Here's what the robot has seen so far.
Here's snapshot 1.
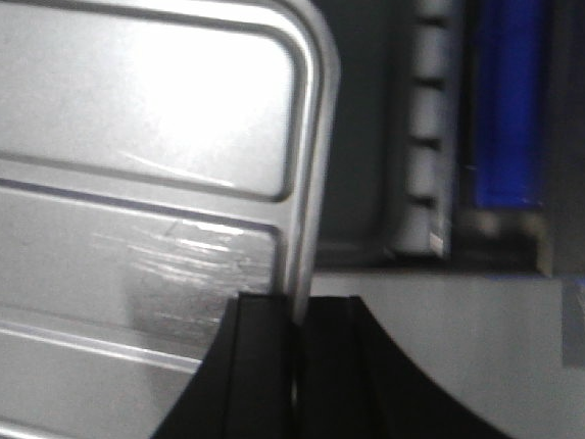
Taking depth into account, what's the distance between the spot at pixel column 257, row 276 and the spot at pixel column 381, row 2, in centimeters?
24.8

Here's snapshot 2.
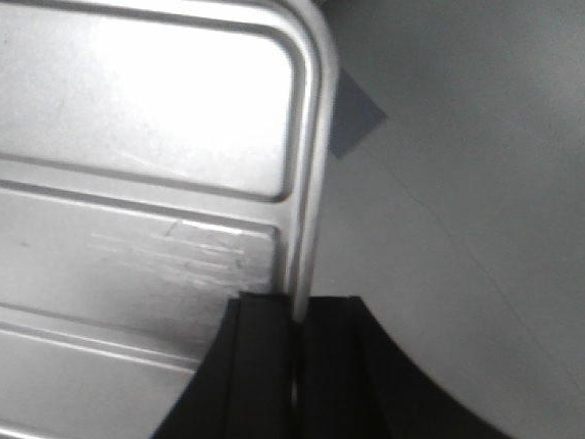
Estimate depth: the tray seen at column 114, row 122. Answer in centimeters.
11.7

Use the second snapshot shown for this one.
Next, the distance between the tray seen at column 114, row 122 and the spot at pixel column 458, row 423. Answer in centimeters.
9.4

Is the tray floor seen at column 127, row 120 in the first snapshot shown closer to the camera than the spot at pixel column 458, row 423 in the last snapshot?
Nope.

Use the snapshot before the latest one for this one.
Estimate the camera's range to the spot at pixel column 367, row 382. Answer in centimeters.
8.1

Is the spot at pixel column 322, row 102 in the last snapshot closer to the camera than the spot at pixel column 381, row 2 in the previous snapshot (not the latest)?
Yep.

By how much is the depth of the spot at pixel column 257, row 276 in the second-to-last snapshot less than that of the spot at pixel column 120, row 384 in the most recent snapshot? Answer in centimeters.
2.7

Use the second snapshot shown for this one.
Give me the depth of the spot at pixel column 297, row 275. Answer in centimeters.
11.5

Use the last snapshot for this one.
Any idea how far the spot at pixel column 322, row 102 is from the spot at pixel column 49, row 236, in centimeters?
7.4

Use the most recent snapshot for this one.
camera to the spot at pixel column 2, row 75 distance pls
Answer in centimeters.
11.7

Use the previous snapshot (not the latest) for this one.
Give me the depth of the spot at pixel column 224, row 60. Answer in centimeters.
11.5

